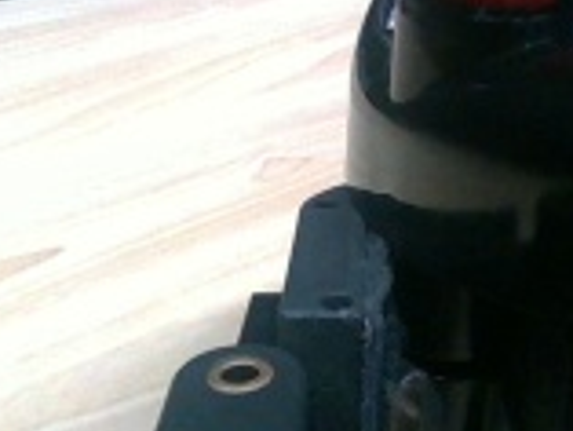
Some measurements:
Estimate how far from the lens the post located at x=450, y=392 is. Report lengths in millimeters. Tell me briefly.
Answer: Roughly 88 mm.
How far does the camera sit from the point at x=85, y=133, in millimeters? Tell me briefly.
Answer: The camera is 285 mm from the point at x=85, y=133.
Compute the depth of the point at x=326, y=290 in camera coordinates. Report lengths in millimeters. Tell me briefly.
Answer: The point at x=326, y=290 sits about 82 mm away.
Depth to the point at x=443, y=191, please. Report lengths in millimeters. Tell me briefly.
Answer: 78 mm from the camera.
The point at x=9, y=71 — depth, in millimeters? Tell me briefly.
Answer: The point at x=9, y=71 sits about 323 mm away.
